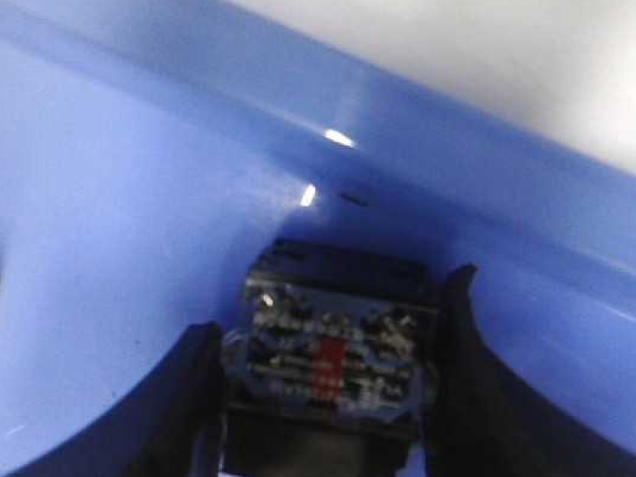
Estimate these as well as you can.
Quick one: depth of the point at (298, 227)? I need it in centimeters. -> 12.2 cm
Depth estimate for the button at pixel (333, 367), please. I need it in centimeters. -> 10.5 cm
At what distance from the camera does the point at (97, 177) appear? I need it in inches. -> 4.9 in
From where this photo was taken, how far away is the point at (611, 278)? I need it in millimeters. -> 110 mm
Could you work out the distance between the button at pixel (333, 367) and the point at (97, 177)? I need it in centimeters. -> 6.4 cm
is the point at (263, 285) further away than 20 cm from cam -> Nope
